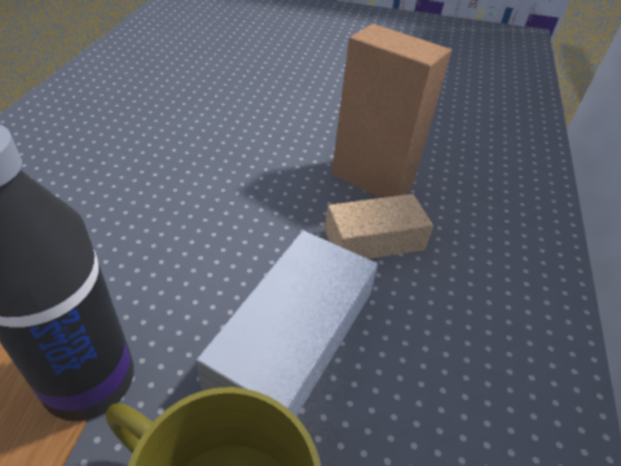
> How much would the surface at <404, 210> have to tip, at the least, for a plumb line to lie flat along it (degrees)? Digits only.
90
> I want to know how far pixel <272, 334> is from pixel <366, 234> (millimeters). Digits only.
122
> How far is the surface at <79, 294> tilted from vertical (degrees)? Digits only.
0
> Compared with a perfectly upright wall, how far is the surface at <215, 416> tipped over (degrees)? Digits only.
0
